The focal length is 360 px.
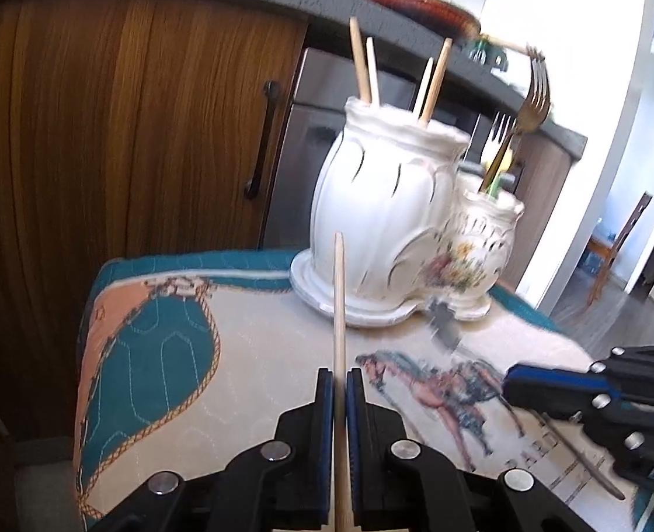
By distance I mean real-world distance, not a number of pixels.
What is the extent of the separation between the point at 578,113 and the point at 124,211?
1.290 metres

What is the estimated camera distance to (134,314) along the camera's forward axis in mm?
208

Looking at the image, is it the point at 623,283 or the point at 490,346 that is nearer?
the point at 490,346

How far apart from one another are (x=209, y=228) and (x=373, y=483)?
430 millimetres

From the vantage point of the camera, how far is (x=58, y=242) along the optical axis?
1.102ft

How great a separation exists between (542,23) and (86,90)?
1427 millimetres

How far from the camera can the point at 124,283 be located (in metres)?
0.236

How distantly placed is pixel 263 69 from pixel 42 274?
0.360m

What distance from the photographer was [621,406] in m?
0.105

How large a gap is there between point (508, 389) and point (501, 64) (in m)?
1.333

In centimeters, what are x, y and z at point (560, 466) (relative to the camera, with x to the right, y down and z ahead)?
(15.6, 13.0, 17.4)

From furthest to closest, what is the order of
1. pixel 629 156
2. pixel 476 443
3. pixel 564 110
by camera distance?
1. pixel 629 156
2. pixel 564 110
3. pixel 476 443

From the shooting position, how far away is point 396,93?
0.495 m

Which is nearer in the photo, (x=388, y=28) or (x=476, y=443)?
(x=476, y=443)

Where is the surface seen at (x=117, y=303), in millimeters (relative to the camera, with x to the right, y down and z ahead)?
(-145, 23, 218)

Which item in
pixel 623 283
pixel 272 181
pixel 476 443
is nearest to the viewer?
pixel 476 443

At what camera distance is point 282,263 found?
0.314 metres

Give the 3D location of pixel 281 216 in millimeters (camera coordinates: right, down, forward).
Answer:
(-64, -70, 505)

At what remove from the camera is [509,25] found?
1.045 metres

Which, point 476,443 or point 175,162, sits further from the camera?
point 175,162

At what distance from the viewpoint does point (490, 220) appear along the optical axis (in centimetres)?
24.6

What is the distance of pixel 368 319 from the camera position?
0.242 meters

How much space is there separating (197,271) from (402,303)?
6.30 inches
